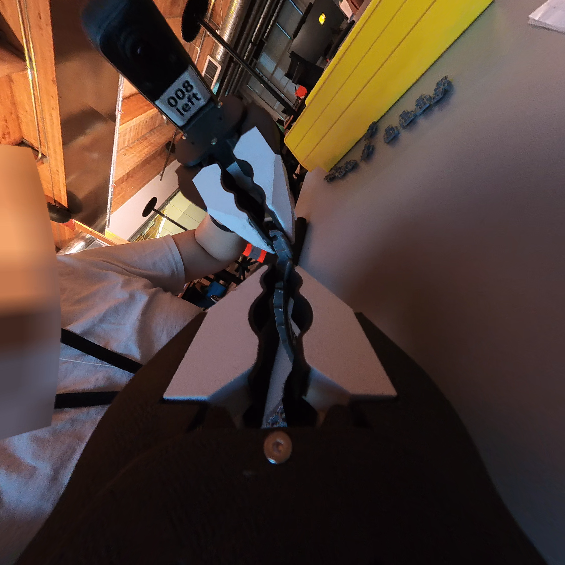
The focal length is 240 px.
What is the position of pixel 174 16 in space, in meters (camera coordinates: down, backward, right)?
(-4.569, -4.074, -1.859)

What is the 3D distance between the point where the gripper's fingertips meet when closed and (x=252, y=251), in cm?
116.9

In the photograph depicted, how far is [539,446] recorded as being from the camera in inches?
3.00

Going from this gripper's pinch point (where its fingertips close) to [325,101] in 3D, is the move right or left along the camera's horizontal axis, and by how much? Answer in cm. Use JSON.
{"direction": "right", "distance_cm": 6.7}

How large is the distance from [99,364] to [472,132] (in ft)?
1.493

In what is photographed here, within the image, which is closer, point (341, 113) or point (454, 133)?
point (454, 133)

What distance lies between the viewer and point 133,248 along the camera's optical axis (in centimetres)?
42.9

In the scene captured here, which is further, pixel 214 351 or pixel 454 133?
pixel 454 133

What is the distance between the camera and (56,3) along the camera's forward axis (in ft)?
7.146

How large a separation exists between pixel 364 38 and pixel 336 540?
1.471 feet

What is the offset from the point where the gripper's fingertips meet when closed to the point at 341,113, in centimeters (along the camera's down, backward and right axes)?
(-25.1, -21.6, 9.4)

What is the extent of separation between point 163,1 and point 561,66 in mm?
5944

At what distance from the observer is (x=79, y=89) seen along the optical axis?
278.5 cm

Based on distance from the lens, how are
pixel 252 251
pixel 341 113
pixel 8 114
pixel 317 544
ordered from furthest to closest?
pixel 8 114 > pixel 252 251 > pixel 341 113 > pixel 317 544

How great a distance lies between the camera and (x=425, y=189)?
19.2 cm

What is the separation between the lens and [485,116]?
0.583 ft

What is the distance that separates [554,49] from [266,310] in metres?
0.255

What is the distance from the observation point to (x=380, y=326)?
0.511 feet

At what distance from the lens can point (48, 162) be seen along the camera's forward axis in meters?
3.253

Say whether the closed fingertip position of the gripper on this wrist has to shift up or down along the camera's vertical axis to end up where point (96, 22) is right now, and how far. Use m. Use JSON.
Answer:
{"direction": "up", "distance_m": 0.135}

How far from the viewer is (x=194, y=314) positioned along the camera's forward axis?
0.412 m

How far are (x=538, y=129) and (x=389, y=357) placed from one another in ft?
0.558

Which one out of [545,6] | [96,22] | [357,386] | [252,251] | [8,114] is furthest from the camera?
[8,114]

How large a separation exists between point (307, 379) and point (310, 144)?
43.9 centimetres

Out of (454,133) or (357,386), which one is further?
(454,133)

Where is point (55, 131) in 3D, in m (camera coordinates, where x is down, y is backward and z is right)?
(-1.846, -2.902, -2.775)

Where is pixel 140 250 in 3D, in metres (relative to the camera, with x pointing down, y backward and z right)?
(-0.058, -0.430, -0.257)
